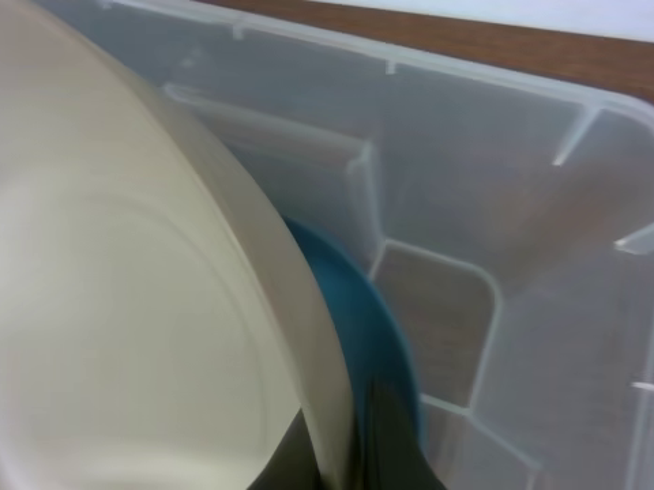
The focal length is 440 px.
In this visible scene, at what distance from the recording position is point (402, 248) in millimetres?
254

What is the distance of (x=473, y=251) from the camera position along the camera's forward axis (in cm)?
23.6

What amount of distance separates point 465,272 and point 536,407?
77 millimetres

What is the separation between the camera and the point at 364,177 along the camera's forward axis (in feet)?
0.631

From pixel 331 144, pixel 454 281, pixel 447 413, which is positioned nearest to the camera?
pixel 331 144

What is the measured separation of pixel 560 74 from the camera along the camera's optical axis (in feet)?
0.916

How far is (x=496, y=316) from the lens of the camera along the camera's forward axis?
0.780 ft

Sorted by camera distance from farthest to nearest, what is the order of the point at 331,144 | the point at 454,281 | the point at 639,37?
the point at 639,37, the point at 454,281, the point at 331,144

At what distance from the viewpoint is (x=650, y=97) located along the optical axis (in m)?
0.268

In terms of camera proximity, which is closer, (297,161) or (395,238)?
(297,161)

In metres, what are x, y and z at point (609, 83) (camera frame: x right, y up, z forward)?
(0.180, 0.103, 0.274)

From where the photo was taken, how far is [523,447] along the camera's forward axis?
0.216 metres

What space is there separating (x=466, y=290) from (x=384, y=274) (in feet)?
0.151

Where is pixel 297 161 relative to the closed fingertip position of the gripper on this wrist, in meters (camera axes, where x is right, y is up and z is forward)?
(-0.015, 0.072, 0.102)

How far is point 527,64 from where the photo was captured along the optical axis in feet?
0.935

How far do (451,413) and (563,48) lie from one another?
24.3cm

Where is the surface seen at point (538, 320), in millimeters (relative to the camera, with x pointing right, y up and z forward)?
(114, -41, 234)

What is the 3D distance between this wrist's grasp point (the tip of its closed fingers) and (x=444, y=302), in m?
0.161

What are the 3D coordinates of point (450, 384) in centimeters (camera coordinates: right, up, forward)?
(6.5, -7.3, 22.9)

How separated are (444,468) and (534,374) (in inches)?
2.62

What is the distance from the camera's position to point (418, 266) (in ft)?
0.823

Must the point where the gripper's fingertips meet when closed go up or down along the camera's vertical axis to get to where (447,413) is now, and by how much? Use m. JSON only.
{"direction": "down", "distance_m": 0.052}

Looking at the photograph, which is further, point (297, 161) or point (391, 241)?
point (391, 241)

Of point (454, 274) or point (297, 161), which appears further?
point (454, 274)

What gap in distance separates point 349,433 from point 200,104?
0.153 m

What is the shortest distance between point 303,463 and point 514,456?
7.63 inches
